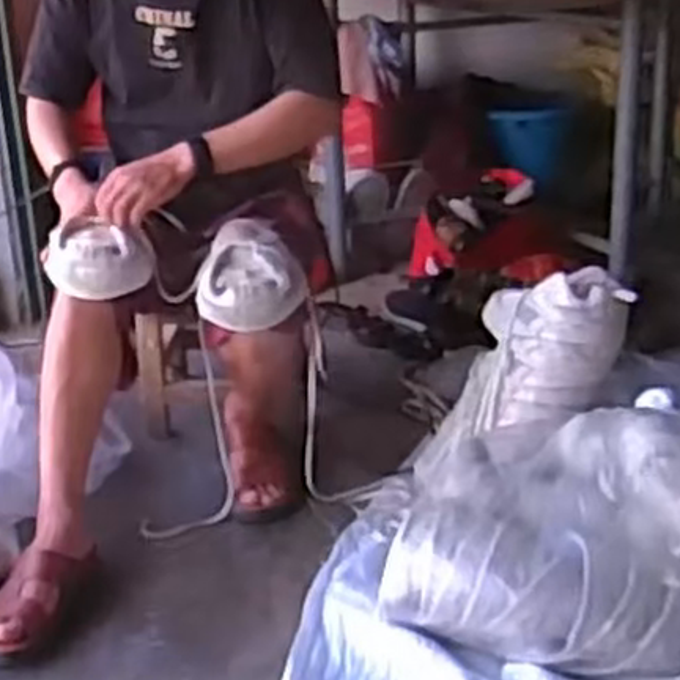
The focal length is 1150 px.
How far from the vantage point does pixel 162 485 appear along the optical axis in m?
1.980

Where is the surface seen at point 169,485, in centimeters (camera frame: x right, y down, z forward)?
(-29.5, 25.0, 197.8)

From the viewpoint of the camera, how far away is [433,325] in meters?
2.735

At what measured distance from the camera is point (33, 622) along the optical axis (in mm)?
1536

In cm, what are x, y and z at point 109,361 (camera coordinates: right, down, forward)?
(-34.8, 3.2, 171.5)

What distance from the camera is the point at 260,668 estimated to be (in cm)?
151.5

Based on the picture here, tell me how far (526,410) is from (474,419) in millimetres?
102

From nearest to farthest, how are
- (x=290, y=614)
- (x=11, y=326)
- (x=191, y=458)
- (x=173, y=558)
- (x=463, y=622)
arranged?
(x=463, y=622) < (x=290, y=614) < (x=173, y=558) < (x=191, y=458) < (x=11, y=326)

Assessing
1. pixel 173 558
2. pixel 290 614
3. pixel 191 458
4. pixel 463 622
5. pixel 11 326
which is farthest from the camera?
pixel 11 326

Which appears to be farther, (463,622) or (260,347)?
(260,347)

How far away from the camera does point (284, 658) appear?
152.4cm

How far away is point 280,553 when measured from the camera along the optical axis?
1.794 meters

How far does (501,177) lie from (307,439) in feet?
4.128

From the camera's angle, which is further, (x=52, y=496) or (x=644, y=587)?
(x=52, y=496)

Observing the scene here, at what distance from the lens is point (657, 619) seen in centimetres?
139.3

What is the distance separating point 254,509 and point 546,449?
1.671 feet

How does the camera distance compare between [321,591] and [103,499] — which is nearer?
[321,591]

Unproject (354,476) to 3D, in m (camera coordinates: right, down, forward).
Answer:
(0.026, 0.255, 2.190)

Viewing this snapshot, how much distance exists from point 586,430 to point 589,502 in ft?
0.387

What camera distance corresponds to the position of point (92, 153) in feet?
6.306

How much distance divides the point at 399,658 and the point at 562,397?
1.494 ft

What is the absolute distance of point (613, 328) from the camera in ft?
5.461

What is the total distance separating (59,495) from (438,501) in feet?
1.798
